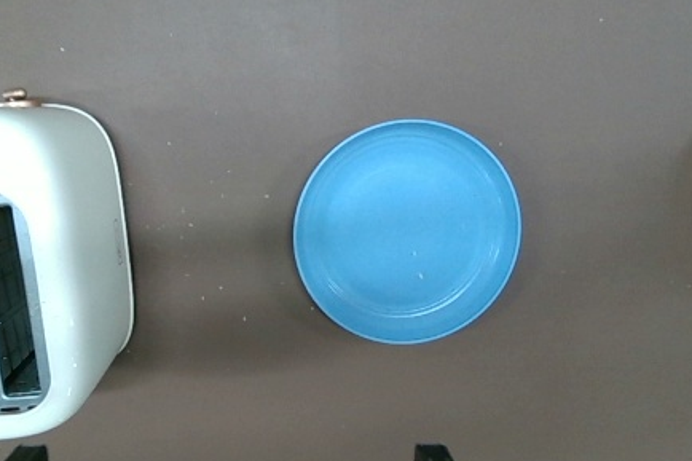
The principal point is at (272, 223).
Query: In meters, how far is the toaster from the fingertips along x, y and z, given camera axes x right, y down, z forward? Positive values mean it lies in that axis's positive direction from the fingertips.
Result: (-0.152, -0.093, 0.222)
